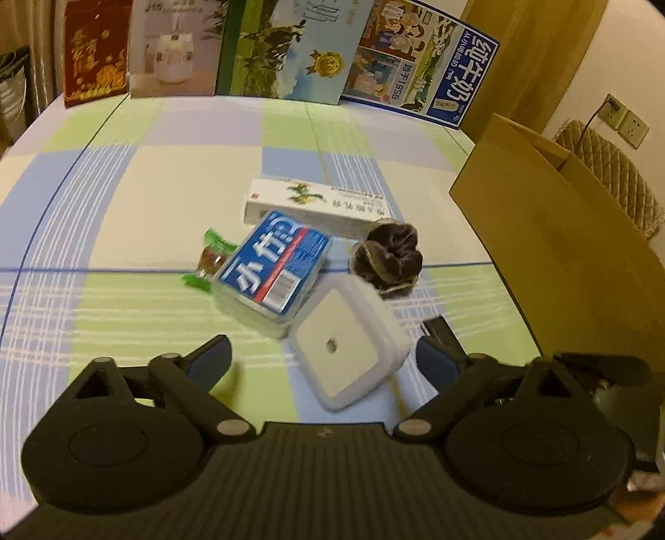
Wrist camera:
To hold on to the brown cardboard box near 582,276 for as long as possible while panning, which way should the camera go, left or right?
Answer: right
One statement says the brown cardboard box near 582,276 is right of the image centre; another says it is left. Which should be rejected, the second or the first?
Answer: the second
